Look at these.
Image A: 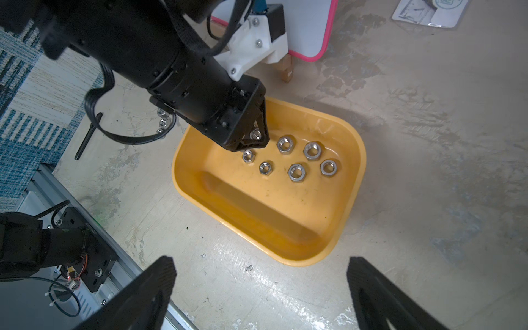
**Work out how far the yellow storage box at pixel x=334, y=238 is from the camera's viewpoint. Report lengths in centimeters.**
18.9

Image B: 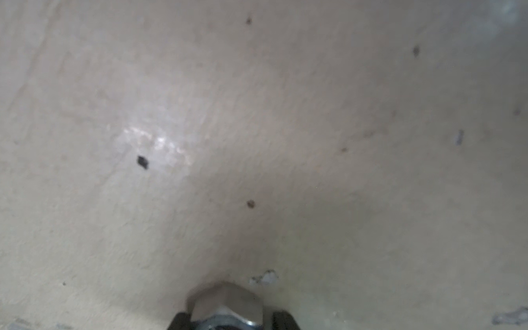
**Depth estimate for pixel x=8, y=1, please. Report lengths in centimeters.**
6.5

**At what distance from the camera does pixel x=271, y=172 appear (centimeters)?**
8.0

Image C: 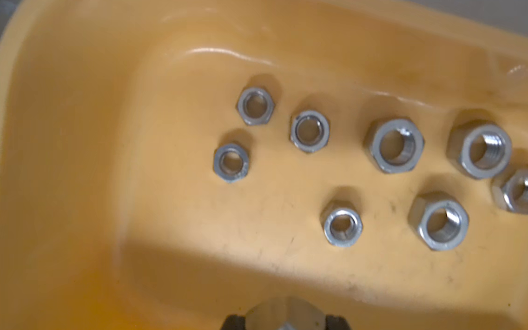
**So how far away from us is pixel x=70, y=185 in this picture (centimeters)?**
13.0

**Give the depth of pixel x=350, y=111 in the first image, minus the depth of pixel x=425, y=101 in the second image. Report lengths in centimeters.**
20.5

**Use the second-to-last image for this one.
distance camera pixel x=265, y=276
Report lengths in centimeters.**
9.1

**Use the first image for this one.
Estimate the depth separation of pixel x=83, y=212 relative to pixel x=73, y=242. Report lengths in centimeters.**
7.1

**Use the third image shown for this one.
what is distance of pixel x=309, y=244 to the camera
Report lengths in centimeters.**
16.6

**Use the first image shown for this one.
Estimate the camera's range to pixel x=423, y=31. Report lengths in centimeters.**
27.1

